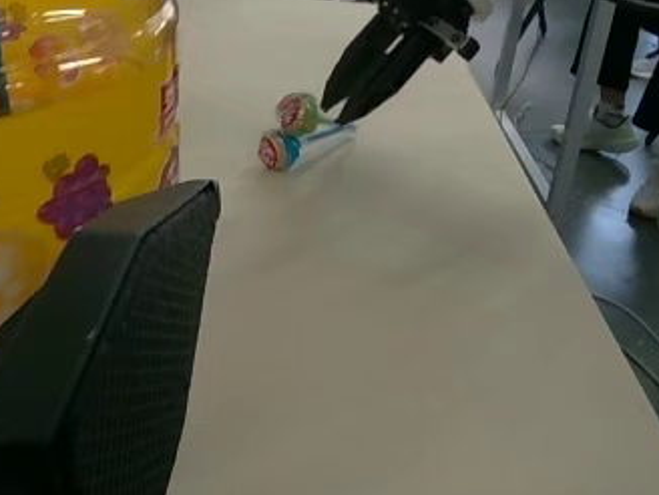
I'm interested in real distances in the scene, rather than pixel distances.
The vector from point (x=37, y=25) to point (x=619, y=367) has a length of 30.6cm.
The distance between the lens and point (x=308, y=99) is 52.5cm.
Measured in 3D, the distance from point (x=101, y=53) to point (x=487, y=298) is 29.1cm.
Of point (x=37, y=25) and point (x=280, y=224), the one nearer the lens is point (x=37, y=25).
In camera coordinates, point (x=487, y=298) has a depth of 41.1cm.
